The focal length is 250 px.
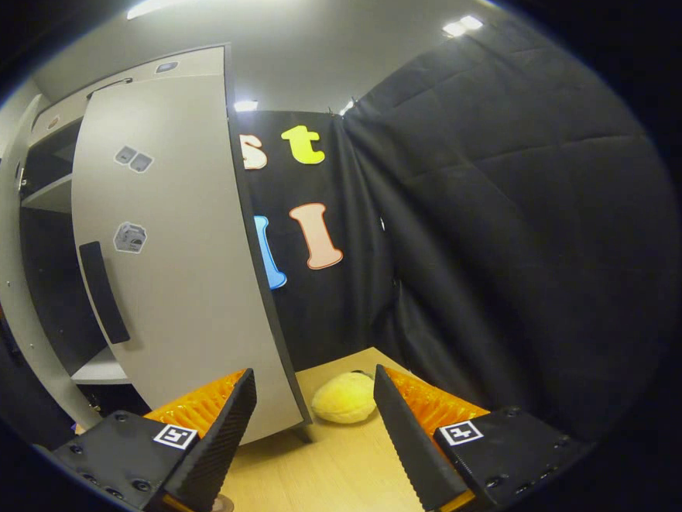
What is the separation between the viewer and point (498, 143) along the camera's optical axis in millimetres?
588

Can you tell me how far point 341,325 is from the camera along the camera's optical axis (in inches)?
44.12

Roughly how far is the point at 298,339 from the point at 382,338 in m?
0.454

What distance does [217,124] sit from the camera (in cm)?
32.3

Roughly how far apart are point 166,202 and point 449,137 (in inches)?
35.10

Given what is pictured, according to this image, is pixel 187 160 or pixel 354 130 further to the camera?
pixel 354 130

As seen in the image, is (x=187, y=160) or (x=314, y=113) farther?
(x=314, y=113)

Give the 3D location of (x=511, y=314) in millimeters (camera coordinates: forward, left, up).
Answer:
(681, -594, -211)

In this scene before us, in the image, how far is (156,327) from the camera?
281 mm

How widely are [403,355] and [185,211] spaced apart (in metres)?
1.229

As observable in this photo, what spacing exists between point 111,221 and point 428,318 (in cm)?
118.2

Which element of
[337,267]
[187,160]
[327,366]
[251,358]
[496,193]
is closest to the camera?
[187,160]

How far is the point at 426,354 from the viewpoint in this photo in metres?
1.039

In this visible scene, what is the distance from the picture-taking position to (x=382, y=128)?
3.378 ft

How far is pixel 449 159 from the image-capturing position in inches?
30.63

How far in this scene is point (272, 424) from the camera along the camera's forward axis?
386 mm

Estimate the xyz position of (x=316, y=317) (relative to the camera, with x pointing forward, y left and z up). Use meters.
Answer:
(1.048, 0.106, -0.309)

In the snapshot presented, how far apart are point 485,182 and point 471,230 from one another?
0.201 meters

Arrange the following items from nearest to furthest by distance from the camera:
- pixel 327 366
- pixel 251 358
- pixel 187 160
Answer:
1. pixel 187 160
2. pixel 251 358
3. pixel 327 366

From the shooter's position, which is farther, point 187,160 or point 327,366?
point 327,366

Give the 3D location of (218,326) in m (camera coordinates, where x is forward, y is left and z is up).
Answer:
(0.339, 0.191, -0.126)

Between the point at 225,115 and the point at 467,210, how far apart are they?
2.580 feet

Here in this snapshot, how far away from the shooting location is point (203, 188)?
1.062 ft
